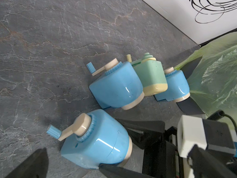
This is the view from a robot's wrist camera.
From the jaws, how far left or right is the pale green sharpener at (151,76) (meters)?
From here, 0.067 meters to the right.
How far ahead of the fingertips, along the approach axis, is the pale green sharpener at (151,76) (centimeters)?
21.2 centimeters.
